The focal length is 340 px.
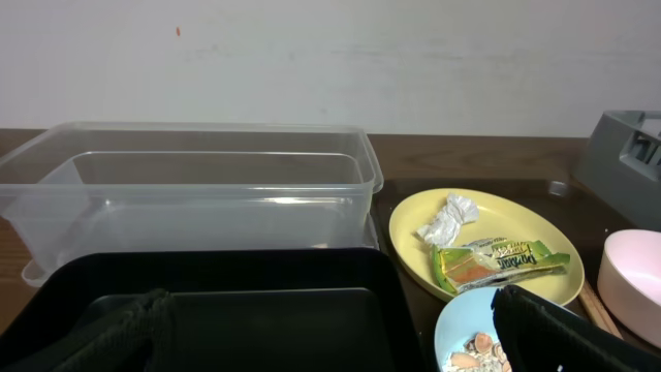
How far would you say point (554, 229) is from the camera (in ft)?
1.173

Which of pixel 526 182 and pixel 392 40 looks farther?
pixel 392 40

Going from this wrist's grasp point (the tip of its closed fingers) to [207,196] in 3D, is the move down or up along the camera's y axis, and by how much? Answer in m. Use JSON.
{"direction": "up", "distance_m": 0.026}

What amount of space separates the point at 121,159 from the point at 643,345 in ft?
1.714

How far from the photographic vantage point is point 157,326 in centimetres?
8.6

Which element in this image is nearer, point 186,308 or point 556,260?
point 186,308

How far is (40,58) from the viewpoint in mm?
509

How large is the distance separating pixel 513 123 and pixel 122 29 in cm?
67.4

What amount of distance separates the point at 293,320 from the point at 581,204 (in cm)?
40.7

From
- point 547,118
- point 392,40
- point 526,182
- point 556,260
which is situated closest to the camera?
point 556,260

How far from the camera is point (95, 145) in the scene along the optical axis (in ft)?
1.185

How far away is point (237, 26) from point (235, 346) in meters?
0.449

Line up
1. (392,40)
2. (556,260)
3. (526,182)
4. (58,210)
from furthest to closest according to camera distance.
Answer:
(392,40) → (526,182) → (556,260) → (58,210)

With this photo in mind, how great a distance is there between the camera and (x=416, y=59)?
0.549m

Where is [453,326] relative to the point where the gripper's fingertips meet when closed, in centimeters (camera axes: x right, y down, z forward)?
(9.2, 7.0, 15.5)

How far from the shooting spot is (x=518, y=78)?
22.73 inches

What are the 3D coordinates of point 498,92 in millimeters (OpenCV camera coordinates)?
(291, -167, 588)

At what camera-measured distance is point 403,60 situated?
548 millimetres

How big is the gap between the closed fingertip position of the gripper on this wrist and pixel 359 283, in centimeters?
22.1

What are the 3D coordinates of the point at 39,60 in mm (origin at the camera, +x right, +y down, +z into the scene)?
(-451, -194, 510)

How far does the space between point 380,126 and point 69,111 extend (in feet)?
1.727

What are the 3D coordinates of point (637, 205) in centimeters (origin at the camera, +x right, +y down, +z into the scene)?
(37.7, 2.2, 41.0)

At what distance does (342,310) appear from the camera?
287mm

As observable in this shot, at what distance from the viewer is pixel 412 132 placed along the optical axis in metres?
0.617

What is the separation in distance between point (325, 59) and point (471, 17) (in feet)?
0.776

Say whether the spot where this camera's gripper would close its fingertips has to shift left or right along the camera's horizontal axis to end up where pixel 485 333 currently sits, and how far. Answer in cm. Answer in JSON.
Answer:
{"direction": "right", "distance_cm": 12.0}

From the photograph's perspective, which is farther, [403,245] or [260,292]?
[403,245]
